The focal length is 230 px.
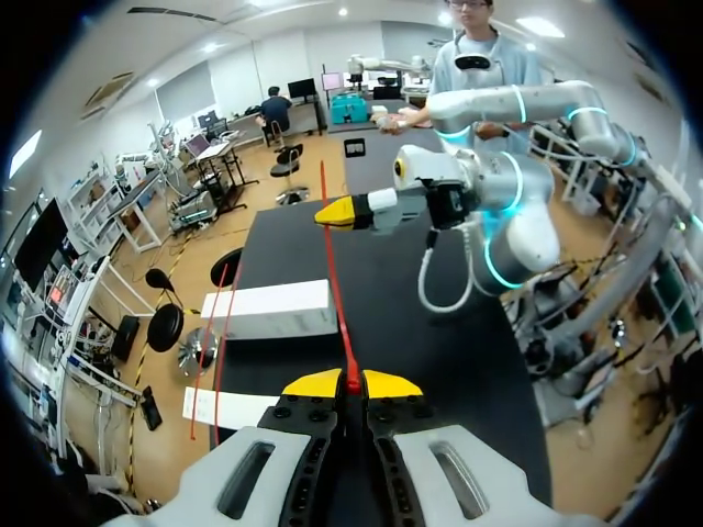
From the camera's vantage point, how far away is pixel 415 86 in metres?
3.550

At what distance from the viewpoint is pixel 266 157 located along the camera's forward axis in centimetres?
341.5

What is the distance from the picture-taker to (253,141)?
3989 mm

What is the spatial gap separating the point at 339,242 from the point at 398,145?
4.281 ft

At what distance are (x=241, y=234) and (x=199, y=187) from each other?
105.8 centimetres

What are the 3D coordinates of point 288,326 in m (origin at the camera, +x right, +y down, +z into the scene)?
(-0.137, 0.109, 0.442)

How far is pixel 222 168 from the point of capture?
3.084 meters

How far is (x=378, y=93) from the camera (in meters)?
2.739

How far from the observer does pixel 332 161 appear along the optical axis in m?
2.879

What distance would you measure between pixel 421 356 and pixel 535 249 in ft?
0.958

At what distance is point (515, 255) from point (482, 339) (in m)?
0.229

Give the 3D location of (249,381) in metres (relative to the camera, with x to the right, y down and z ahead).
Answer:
(-0.225, 0.231, 0.414)

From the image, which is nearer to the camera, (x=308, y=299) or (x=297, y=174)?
(x=308, y=299)

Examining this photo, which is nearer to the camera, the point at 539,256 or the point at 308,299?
the point at 539,256

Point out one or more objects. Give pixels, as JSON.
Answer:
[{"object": "red tape", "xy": [339, 311]}]

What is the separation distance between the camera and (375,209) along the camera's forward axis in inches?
9.72

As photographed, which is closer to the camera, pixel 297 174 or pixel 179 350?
pixel 179 350

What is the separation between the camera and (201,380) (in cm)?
115.2
